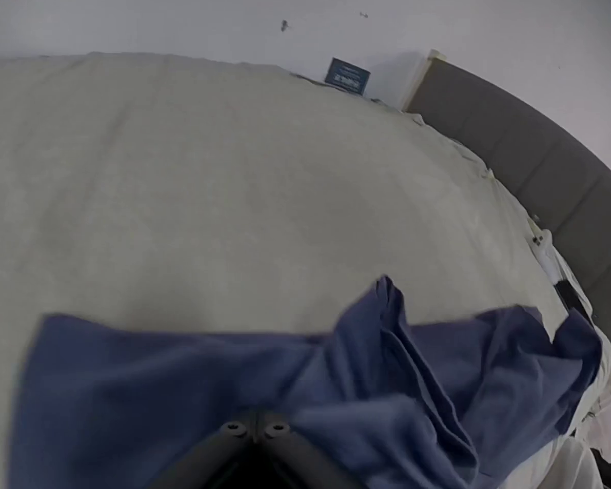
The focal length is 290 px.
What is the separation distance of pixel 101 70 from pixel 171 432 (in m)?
0.67

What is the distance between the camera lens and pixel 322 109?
0.59 metres

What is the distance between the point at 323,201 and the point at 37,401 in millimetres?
286

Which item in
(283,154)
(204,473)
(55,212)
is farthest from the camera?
(283,154)

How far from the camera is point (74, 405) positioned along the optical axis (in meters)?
0.09

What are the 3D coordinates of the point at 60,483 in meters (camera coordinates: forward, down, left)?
(0.059, 0.096, 0.097)

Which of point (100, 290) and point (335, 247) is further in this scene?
point (335, 247)

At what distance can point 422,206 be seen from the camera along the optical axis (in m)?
0.41

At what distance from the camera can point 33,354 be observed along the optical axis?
0.299 ft

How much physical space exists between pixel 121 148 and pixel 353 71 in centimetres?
109.3

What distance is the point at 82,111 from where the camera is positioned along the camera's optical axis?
0.899 ft

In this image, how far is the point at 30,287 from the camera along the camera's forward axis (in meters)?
0.12

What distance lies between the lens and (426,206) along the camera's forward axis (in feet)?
1.36

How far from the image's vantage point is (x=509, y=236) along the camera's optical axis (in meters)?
0.51

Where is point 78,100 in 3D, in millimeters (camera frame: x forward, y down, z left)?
(293, -218, 303)

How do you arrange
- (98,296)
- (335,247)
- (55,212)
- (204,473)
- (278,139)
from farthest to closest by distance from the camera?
(278,139) > (335,247) > (55,212) > (98,296) > (204,473)

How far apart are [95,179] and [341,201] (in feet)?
0.80

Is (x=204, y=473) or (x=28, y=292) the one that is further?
(x=28, y=292)

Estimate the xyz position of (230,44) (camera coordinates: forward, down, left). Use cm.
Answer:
(85.7, -71.6, 23.0)

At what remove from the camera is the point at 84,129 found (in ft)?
0.81

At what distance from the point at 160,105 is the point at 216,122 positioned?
0.295 ft

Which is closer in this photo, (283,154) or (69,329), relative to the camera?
(69,329)
